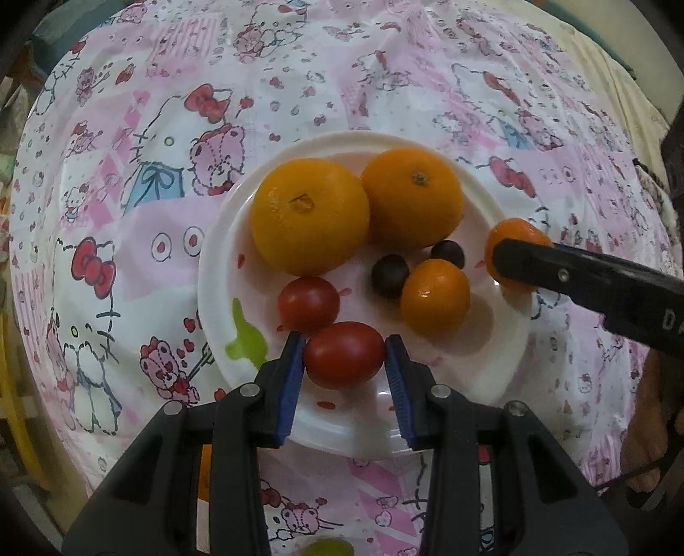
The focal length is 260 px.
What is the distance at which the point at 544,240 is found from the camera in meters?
0.107

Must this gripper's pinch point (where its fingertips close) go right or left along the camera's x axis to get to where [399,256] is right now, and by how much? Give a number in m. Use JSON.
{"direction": "right", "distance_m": 0.033}

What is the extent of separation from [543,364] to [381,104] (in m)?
0.241

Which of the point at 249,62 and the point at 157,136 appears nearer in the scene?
the point at 157,136

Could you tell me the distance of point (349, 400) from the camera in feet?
0.422

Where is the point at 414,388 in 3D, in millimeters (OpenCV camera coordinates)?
(24, 38, 80)

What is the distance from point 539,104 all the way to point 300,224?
348 millimetres

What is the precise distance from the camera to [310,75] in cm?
17.6

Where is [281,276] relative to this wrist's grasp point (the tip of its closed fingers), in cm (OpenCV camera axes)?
(-3.6, -3.4, 1.9)

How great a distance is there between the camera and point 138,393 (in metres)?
0.110

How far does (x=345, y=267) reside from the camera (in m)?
0.159

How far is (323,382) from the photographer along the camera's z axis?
0.112 m

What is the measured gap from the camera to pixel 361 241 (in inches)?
5.12

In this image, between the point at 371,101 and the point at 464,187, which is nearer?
the point at 464,187

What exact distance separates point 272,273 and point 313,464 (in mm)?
115

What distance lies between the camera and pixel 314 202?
11.3cm

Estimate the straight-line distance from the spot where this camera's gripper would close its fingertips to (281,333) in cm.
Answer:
3.5

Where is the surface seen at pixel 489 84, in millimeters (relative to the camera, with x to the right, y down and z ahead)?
(174, -227, 216)

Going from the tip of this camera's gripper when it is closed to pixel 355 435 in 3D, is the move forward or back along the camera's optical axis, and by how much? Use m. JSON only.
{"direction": "back", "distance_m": 0.019}

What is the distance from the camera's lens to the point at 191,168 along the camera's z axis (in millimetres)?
151

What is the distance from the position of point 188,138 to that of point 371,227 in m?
0.154

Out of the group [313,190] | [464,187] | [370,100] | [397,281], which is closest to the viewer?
[313,190]

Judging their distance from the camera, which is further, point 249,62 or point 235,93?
point 249,62

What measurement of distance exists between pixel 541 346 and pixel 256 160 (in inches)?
9.40

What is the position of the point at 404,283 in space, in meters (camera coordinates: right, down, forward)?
(0.034, 0.005, 0.145)

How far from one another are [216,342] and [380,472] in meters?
0.122

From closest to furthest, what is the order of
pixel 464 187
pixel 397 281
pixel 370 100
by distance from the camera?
pixel 397 281, pixel 464 187, pixel 370 100
